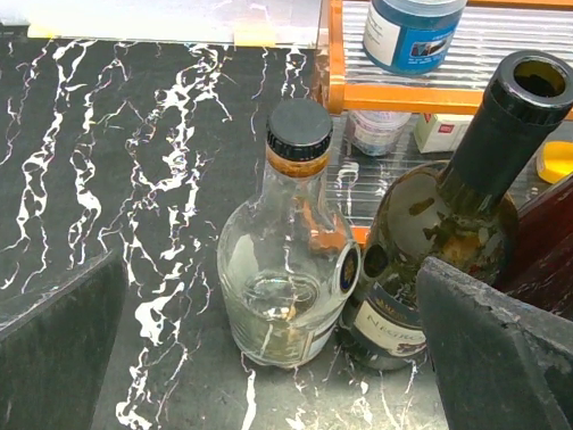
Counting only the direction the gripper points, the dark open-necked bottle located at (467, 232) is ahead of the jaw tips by 61 mm.
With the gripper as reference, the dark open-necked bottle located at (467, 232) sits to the right.
